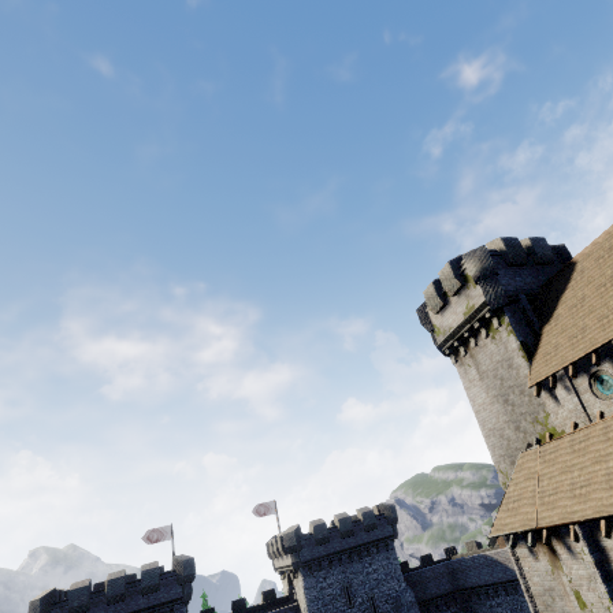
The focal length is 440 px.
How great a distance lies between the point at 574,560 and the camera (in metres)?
16.1

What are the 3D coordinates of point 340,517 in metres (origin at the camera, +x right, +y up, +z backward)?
(3.51, -20.80, -42.06)

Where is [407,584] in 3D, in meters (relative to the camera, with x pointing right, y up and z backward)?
(10.02, -27.33, -41.15)

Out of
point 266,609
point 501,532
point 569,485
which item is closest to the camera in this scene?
point 569,485

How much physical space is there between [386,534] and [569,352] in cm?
3155

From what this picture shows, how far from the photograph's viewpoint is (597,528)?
15076 mm

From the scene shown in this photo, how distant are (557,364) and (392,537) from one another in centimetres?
3096

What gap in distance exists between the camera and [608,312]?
17.6m

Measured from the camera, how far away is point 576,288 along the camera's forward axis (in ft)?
68.1

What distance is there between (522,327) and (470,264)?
4.53m

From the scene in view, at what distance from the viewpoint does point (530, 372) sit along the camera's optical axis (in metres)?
21.5

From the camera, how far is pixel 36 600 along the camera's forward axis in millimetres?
34739

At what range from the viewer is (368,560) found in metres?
41.3

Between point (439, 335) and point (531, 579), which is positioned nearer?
point (531, 579)

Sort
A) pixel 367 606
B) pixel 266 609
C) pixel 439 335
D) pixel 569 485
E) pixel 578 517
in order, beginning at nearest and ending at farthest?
pixel 578 517
pixel 569 485
pixel 439 335
pixel 367 606
pixel 266 609

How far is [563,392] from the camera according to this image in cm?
1950

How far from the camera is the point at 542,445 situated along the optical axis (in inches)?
756

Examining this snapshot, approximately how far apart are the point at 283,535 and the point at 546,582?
1108 inches

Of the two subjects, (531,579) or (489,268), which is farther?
(489,268)

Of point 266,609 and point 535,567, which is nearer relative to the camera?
point 535,567

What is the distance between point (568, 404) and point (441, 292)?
10.6m

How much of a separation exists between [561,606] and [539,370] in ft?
33.3

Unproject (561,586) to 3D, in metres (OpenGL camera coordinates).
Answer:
(10.59, -11.59, -16.74)
